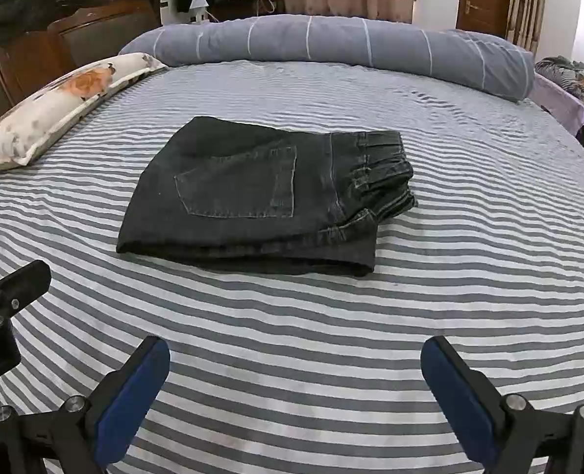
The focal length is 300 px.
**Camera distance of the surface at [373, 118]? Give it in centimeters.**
52.4

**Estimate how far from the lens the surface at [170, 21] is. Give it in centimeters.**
158.2

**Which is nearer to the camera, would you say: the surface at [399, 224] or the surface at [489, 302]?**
surface at [489, 302]

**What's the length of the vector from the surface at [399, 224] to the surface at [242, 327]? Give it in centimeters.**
20.2

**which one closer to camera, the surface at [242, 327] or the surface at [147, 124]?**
surface at [242, 327]

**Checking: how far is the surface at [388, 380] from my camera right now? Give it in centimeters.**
20.3

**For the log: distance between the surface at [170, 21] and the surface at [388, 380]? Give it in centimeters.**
232.9

